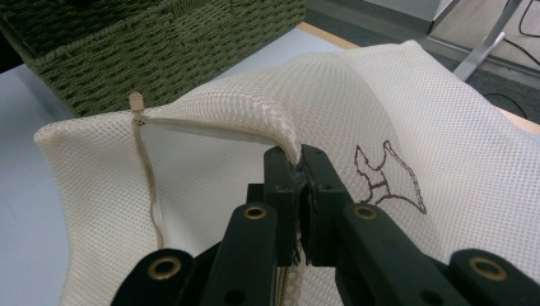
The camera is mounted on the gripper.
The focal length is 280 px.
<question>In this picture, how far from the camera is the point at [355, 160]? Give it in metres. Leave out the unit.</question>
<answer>0.18</answer>
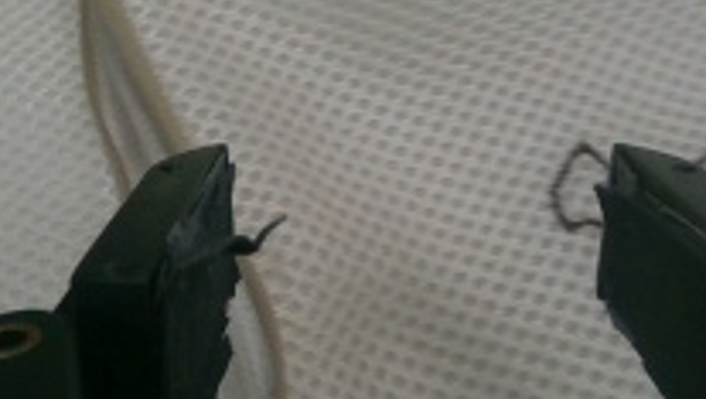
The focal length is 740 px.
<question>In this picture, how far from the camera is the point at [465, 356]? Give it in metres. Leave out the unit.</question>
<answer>0.15</answer>
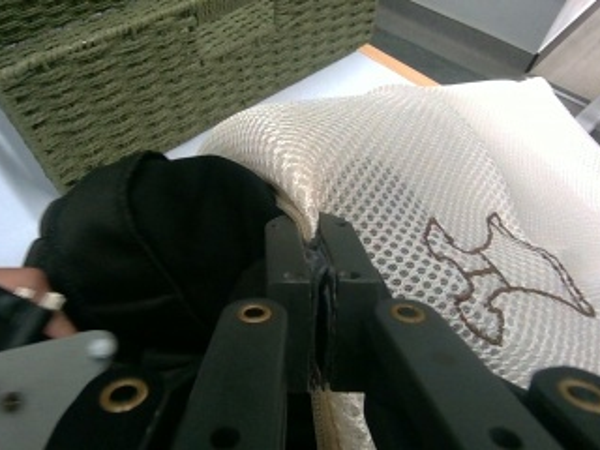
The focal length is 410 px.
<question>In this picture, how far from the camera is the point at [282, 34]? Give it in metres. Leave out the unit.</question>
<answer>0.36</answer>
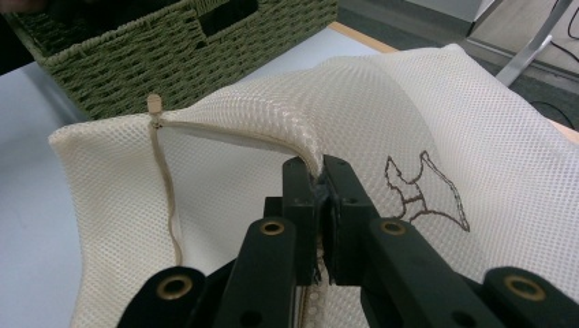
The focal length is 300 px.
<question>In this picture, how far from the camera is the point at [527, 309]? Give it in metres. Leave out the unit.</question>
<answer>0.05</answer>
